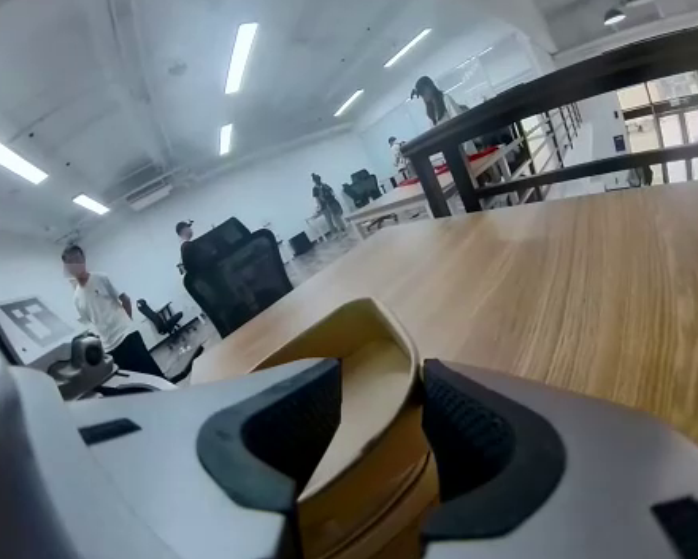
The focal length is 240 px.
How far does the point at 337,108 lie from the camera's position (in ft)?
17.017

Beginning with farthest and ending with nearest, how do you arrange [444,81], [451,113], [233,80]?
[444,81] → [233,80] → [451,113]

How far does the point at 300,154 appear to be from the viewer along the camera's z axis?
5393 mm

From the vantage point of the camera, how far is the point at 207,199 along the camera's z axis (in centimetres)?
483.0

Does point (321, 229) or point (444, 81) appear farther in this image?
point (321, 229)

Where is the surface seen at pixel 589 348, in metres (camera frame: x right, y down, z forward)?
(0.212, 0.072, 0.153)

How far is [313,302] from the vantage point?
609 mm

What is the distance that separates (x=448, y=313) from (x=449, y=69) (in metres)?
5.472

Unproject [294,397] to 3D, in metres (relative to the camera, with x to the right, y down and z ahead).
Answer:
(-0.019, 0.039, 0.078)

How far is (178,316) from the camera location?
14.950ft

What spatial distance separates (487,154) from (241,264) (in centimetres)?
163.7

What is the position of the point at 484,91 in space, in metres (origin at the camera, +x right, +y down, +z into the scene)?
(2.577, -3.613, 3.295)

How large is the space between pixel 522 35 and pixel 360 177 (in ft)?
13.022

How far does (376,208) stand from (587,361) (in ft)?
4.952

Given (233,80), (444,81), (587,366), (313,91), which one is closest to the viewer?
(587,366)

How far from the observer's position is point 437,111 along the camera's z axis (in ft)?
5.122

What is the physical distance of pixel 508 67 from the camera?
2736 millimetres

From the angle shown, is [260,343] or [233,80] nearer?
[260,343]

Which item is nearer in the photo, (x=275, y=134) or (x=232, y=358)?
(x=232, y=358)

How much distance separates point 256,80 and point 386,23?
2.641 meters

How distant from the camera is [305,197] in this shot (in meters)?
5.556

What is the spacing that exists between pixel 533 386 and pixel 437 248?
0.476m

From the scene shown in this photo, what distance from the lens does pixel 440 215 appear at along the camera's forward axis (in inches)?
32.01
